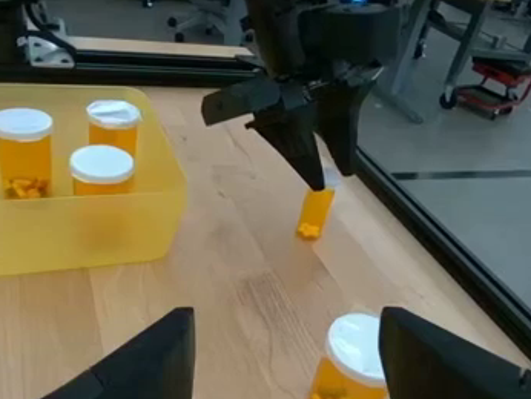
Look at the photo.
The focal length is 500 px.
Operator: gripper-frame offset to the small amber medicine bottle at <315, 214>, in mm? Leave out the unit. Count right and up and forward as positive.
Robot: (54, -72, 309)
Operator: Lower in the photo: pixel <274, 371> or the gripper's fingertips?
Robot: Pixel <274, 371>
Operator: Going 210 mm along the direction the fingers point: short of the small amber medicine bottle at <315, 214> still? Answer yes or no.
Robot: Yes
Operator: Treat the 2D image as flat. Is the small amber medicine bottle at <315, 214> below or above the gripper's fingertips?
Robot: Above
